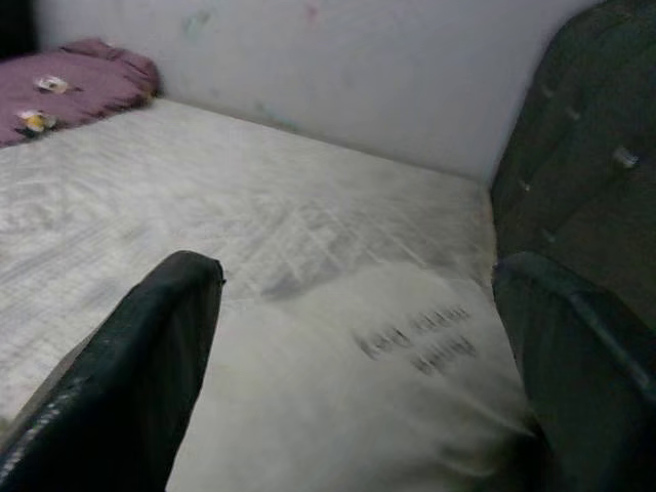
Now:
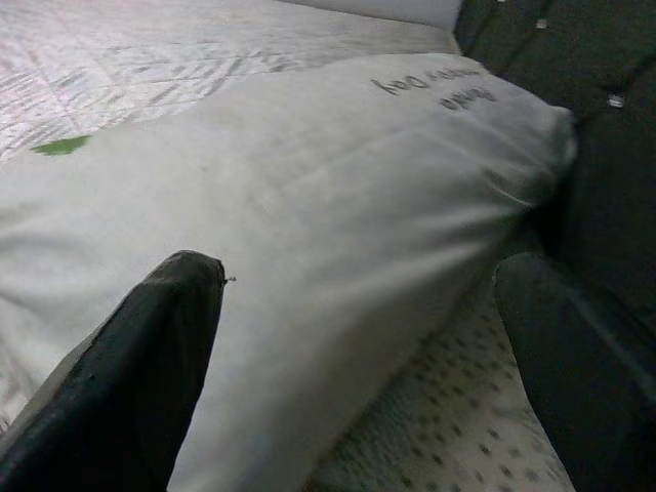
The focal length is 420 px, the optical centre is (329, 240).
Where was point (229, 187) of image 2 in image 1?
[197, 480]
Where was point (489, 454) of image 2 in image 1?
out of view
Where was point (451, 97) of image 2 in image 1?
[430, 359]
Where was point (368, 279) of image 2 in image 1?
out of view
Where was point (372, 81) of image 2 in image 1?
[356, 339]
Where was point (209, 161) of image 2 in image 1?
[190, 443]
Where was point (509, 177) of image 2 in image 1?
[471, 453]
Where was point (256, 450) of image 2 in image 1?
out of view
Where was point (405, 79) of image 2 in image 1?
[389, 334]
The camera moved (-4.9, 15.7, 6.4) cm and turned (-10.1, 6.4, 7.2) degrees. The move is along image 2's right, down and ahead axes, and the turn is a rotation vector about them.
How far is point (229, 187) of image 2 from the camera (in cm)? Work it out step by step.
Same point in image 1: (197, 480)
Lens distortion: small
Corrected for the turn = (197, 480) rotated by (10.1, -6.4, -7.2) degrees = (183, 413)
Disparity in y = 413 - 187 = 226 px
Pixels from centre = 413 - 240 = 173 px
Depth = (focal length · move down - pixels from centre · move ahead) / disparity = (420 · 15.7 - 173 · 6.4) / 226 = (6594 - 1107.2) / 226 = 5486.8 / 226 = 24.3 cm
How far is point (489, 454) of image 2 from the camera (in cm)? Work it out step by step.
Same point in image 1: out of view, so can't triangulate
Depth ≈ 28.8 cm
